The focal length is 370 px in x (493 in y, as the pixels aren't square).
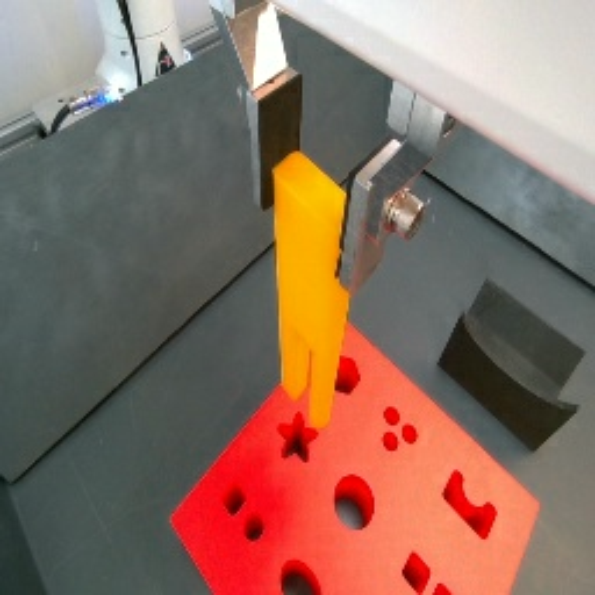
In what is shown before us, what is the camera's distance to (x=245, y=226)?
49.7cm

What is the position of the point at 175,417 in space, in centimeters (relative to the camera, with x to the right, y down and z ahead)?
(-12.8, 9.8, 40.3)

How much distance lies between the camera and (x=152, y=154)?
0.424m

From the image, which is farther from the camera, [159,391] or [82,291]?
[159,391]

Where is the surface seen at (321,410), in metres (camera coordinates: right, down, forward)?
(0.021, 0.055, 0.242)

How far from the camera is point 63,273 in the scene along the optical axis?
379 mm

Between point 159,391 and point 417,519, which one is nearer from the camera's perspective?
point 417,519

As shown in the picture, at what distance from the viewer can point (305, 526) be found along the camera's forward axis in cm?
30.6

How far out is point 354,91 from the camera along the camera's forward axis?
59.4 centimetres

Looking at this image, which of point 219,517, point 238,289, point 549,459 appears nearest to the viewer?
point 219,517

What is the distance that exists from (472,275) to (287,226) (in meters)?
0.430

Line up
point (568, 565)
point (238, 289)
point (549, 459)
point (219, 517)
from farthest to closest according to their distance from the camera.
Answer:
point (238, 289) > point (549, 459) > point (568, 565) > point (219, 517)

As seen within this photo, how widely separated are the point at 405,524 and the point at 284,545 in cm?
10.3

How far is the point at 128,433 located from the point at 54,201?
0.652ft

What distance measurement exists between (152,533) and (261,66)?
1.108ft

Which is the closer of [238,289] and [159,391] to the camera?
[159,391]

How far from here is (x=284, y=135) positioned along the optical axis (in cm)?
15.1

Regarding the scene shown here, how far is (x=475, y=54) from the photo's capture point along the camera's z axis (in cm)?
6.1

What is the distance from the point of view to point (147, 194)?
42.3 centimetres

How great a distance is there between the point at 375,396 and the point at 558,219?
1.206 feet

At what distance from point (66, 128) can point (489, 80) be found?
1.405 ft

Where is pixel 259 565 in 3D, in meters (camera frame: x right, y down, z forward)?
(-0.025, 0.161, 0.291)

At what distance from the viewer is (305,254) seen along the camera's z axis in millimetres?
162
